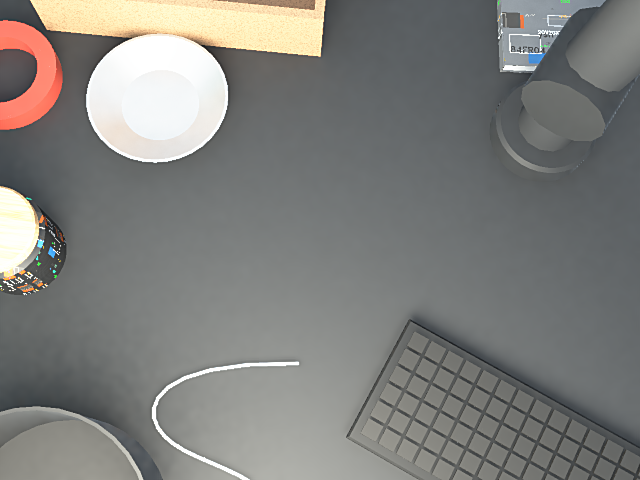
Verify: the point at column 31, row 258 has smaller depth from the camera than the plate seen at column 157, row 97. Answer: Yes.
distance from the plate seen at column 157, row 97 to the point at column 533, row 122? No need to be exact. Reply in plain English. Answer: That's roughly 0.39 m.
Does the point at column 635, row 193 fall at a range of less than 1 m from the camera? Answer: Yes.
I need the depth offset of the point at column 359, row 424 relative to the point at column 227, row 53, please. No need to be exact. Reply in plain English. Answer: Looks like -0.11 m.
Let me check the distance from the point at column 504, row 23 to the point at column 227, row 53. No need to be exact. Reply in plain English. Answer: About 0.31 m apart.
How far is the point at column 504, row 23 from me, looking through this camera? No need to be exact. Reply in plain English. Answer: That's 0.86 m.
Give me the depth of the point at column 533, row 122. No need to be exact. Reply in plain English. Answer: I'd estimate 0.77 m.
